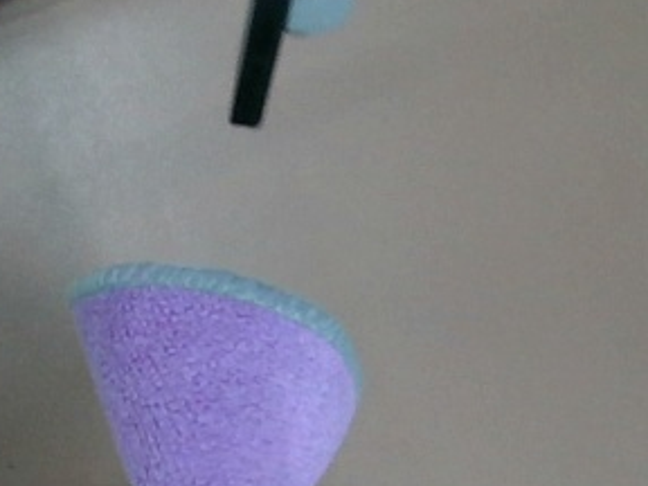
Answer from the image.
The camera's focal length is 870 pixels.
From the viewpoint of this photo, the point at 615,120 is 0.56 meters away.
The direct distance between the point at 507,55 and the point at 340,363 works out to 0.43 meters.
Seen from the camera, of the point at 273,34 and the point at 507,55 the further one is the point at 507,55.
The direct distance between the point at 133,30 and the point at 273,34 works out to 0.30 meters.
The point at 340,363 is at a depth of 0.17 meters.
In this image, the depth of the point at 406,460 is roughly 0.46 meters.
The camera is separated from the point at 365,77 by 0.54 meters.
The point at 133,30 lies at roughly 0.52 meters from the camera.
